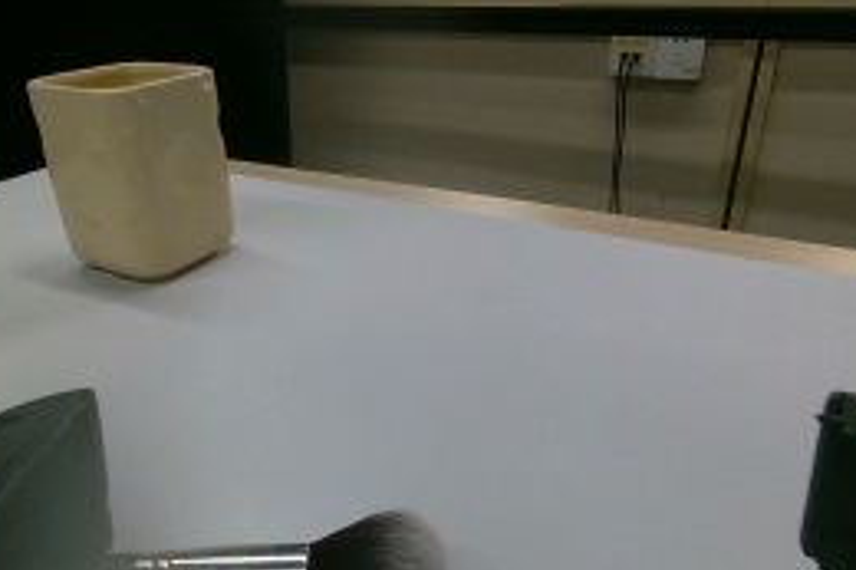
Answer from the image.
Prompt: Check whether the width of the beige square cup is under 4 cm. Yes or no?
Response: no

